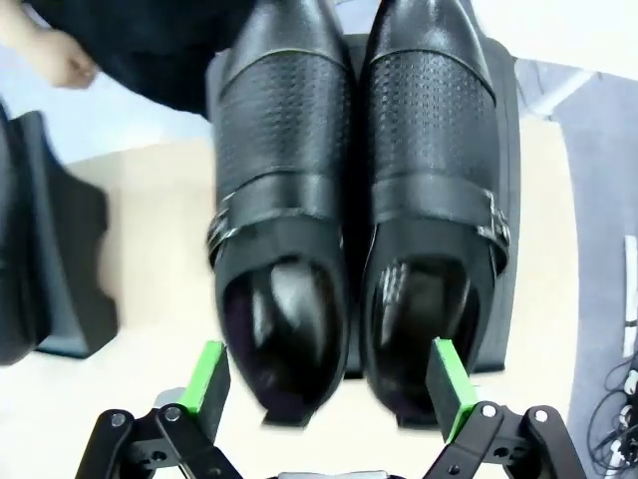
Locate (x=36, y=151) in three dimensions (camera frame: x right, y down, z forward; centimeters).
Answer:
(-25.3, -8.5, 24.4)

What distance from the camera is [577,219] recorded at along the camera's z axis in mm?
1029

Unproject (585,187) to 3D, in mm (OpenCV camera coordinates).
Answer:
(941, -212, 1030)

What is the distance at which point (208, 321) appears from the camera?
0.337 m

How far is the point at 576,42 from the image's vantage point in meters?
0.270

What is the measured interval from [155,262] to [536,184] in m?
0.384

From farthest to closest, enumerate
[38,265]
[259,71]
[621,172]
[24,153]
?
[621,172], [38,265], [24,153], [259,71]

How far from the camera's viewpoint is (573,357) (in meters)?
0.289

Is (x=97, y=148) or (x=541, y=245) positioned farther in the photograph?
(x=97, y=148)

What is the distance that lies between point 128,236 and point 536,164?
419mm

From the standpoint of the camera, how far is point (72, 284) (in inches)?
11.39

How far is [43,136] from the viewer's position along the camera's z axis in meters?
0.249

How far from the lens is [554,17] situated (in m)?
0.272

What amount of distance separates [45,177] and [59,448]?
40.6cm

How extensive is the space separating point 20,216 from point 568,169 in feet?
1.714

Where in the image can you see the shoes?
[354, 199]

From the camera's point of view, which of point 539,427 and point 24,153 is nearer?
point 539,427

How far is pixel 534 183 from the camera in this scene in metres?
0.297
